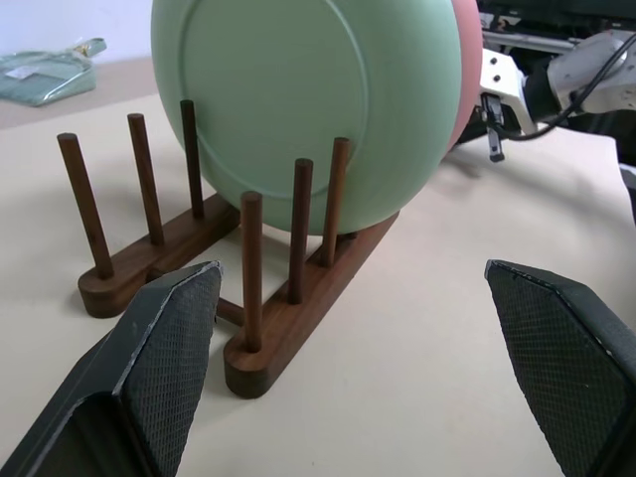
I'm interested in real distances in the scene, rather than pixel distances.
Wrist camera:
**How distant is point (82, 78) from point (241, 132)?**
It's about 44.8 cm.

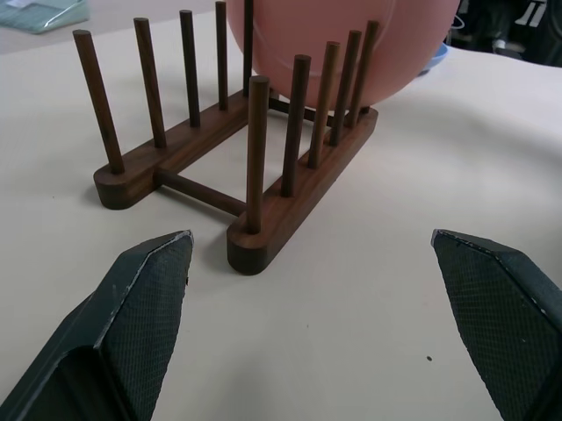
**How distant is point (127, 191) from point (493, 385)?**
It's about 19.9 cm.

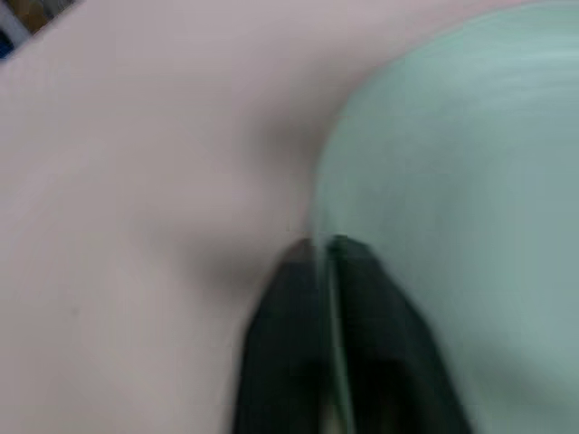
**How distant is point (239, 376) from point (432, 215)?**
It's about 8.2 cm.

